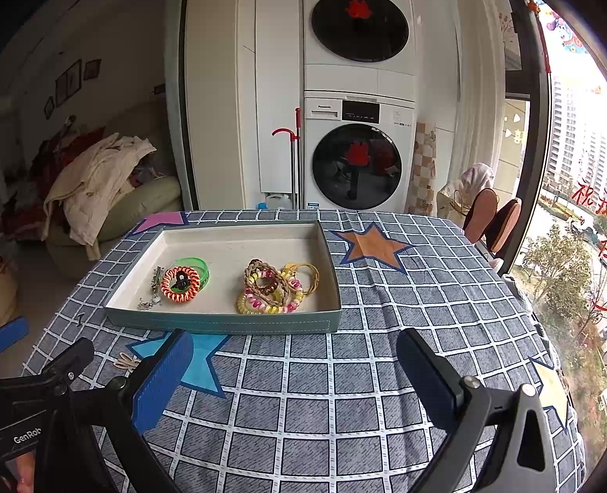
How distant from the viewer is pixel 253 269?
0.953ft

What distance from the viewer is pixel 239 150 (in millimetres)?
1004

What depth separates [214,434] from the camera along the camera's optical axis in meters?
0.147

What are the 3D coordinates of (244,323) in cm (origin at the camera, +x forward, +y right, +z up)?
(23.2, -6.0, -7.8)

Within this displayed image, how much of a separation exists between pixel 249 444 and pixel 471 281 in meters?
0.379

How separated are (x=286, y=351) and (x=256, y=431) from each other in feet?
0.294

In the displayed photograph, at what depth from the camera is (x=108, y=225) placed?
2.691 ft

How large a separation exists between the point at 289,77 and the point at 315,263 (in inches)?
45.82

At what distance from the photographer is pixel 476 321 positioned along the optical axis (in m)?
0.251

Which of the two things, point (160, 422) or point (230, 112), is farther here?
point (230, 112)

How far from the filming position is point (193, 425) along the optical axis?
0.150 meters

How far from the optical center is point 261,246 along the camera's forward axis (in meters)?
0.398

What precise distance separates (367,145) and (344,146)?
0.410 feet

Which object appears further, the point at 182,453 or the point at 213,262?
the point at 213,262

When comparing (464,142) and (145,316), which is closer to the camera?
(145,316)

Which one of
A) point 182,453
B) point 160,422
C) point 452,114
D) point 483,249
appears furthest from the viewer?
point 452,114

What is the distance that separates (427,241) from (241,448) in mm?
448

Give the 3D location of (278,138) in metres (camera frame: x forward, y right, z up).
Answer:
(1.248, -0.133, 0.602)

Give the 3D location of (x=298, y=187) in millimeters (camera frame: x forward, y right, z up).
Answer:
(1268, -25, 314)

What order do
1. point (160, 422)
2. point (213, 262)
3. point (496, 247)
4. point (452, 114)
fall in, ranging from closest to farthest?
1. point (160, 422)
2. point (213, 262)
3. point (496, 247)
4. point (452, 114)

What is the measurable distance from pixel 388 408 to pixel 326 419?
58mm

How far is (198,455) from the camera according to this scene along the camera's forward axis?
0.414 feet

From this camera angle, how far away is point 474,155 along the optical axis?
2.996 ft
